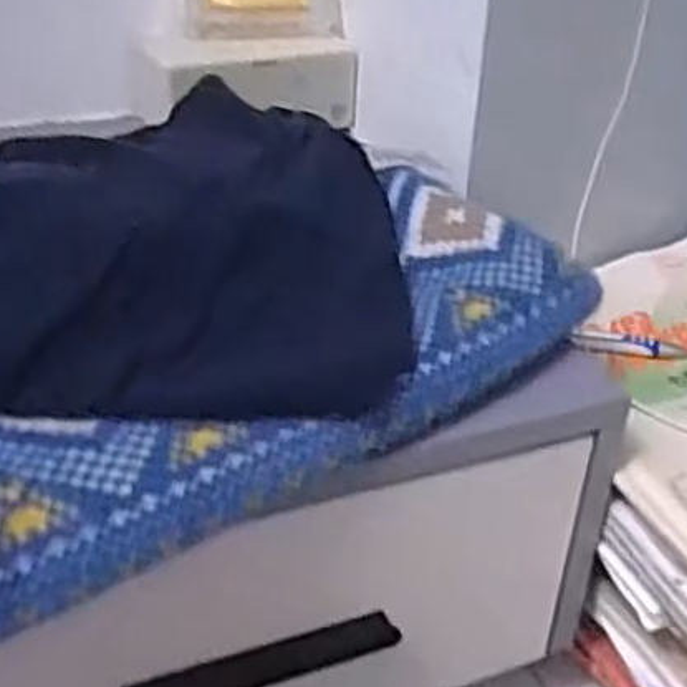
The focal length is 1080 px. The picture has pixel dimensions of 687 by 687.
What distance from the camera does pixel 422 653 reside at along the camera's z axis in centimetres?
60.6

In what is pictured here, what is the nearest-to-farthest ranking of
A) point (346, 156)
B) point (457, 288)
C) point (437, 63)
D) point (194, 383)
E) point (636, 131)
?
point (194, 383), point (457, 288), point (346, 156), point (437, 63), point (636, 131)

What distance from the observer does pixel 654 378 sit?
67.8cm

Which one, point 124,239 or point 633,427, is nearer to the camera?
point 124,239

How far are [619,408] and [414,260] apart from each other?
0.138 metres

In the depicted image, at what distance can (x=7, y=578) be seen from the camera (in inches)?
16.50

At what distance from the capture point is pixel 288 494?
18.84 inches

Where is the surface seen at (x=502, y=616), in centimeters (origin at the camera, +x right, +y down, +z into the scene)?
(9.4, 16.0, 62.3)

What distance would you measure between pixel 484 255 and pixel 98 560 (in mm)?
261

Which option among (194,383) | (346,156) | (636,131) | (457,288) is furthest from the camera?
(636,131)

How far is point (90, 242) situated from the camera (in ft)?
1.643

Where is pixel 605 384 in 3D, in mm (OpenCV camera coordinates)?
(143, 23, 577)

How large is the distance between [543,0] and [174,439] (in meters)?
0.378

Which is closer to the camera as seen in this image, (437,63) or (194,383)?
(194,383)

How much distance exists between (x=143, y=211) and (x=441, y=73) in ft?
0.936

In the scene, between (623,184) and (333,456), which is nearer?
(333,456)

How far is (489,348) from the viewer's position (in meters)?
0.542

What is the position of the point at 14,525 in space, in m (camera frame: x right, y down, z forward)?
(-0.126, 0.070, 0.429)

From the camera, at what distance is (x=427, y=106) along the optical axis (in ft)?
2.444

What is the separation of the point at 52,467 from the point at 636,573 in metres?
0.334

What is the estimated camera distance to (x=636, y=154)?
809 millimetres

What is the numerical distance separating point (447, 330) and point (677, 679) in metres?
0.260

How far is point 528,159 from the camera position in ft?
2.335
